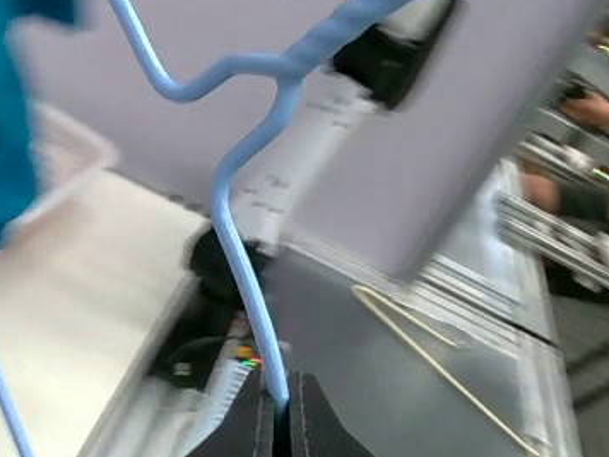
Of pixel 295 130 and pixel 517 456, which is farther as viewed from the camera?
pixel 517 456

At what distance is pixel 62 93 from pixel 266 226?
1.640 ft

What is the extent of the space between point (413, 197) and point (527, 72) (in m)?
0.23

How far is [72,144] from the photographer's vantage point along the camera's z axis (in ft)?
2.74

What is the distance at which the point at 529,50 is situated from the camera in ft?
2.86

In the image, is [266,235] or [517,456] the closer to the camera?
[266,235]

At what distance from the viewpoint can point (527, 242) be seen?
1397 mm

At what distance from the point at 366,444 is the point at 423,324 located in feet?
0.94

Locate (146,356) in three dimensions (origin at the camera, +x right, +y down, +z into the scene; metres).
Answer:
(-0.172, 0.140, 0.713)

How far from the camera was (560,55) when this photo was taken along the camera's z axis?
0.86m

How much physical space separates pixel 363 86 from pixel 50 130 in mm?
407

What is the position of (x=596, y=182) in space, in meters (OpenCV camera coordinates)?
(0.671, -0.104, 1.556)

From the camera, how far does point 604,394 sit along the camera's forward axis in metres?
2.41

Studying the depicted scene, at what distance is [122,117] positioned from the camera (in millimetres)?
1008

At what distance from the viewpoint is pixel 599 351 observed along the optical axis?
7.895 feet

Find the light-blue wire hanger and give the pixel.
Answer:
(236, 250)

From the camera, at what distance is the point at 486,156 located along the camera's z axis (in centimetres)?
93.6

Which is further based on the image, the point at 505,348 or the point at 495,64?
the point at 505,348
